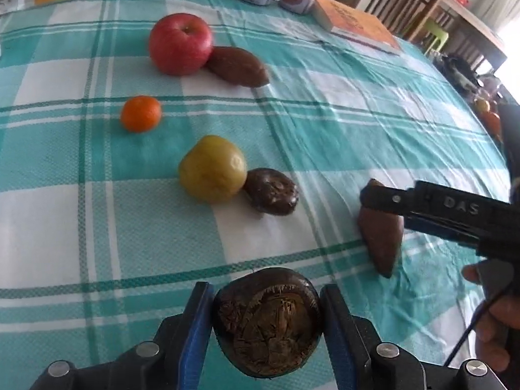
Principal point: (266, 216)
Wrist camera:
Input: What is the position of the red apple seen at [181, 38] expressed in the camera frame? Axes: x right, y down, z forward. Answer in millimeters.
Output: (-79, -164, 250)
